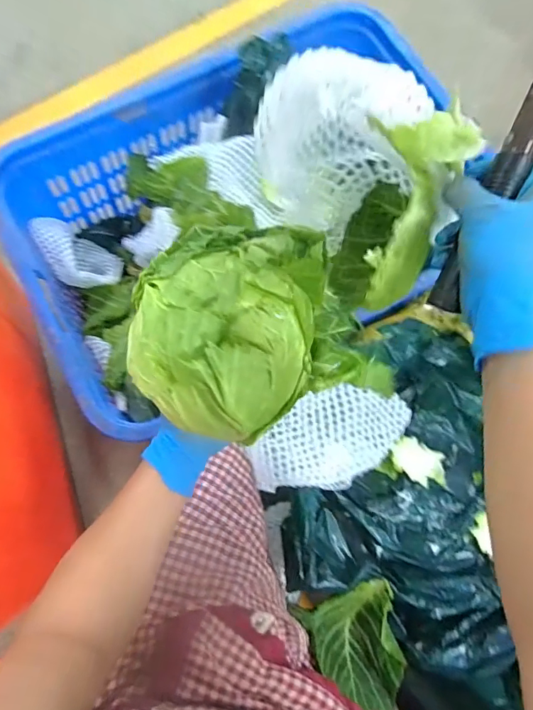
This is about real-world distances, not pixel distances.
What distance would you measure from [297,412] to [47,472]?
18.78 inches

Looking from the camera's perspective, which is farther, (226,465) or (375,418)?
(375,418)

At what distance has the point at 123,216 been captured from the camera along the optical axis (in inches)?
39.29

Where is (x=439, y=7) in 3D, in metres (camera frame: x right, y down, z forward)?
(0.484, -0.979, 1.439)

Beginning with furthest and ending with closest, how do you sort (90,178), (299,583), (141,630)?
(90,178), (299,583), (141,630)

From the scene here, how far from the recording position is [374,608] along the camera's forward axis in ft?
1.946

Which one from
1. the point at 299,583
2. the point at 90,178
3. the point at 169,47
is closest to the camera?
the point at 299,583

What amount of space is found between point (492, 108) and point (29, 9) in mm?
1399

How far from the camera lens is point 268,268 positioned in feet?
1.057

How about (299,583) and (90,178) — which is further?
(90,178)

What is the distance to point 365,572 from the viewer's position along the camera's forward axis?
56.6cm

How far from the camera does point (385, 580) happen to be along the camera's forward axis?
56.3 cm

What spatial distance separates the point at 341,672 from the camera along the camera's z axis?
0.559m

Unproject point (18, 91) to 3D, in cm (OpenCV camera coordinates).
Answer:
(-68.4, -71.7, 126.1)

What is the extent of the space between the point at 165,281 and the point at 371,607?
0.521 metres

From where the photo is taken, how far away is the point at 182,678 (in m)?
0.397

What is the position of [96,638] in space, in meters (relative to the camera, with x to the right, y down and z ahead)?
(-0.123, 0.205, 0.300)

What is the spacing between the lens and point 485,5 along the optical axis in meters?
1.425

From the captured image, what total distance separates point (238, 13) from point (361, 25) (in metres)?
0.657

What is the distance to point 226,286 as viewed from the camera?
0.990 ft

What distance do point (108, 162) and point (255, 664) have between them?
859 millimetres

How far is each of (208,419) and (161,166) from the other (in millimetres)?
654

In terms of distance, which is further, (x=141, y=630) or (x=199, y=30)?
(x=199, y=30)
